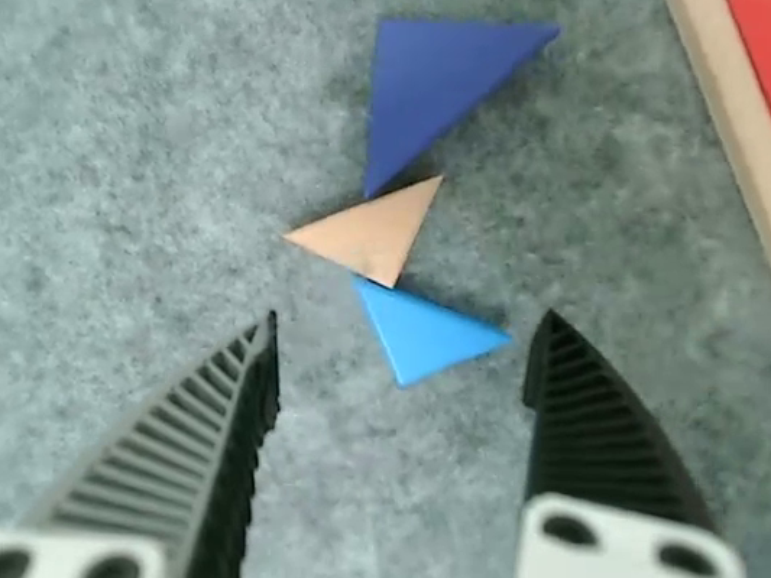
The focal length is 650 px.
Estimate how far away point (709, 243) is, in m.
0.179
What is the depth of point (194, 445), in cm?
9.1
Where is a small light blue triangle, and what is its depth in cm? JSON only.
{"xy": [421, 333], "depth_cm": 17.8}
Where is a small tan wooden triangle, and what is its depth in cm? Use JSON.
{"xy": [375, 233], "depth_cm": 17.9}
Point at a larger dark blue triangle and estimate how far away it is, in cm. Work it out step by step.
Location: (430, 80)
Endpoints: (383, 21), (464, 115)
Size in the image = √((464 − 383)² + (115 − 21)²) = 124 px
True size ≈ 3.3 cm
Depth = focal length × true size ÷ size in the image = 650 × 3.3 ÷ 124 = 17.3 cm
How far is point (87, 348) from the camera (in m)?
0.197
